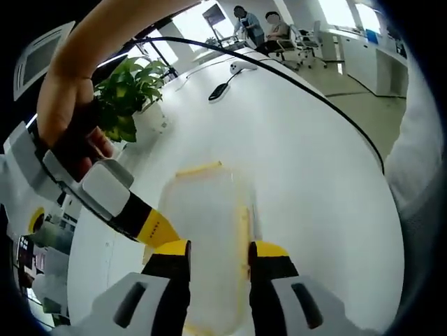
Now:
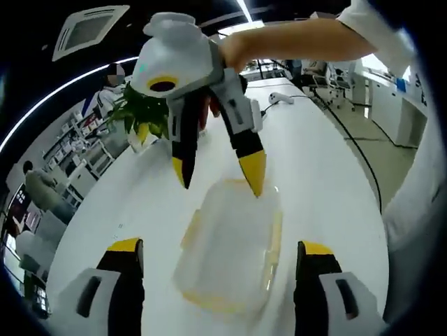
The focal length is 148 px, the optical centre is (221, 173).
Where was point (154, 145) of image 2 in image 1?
[125, 150]
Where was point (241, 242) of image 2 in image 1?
[217, 243]
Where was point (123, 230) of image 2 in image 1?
[110, 249]
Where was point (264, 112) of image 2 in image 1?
[226, 84]
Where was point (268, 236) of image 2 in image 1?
[247, 231]
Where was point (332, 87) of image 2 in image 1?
[299, 49]
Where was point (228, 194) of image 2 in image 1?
[196, 187]
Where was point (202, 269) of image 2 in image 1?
hidden
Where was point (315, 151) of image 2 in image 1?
[289, 114]
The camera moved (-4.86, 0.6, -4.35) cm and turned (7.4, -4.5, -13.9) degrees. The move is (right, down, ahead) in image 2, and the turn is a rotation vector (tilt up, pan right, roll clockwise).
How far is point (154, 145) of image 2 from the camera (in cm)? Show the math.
Same point in image 1: (125, 150)
Lens distortion: too large to triangulate
Depth: about 68.9 cm
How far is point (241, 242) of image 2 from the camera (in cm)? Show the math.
Same point in image 1: (217, 243)
Lens distortion: too large to triangulate
Depth: about 21.8 cm
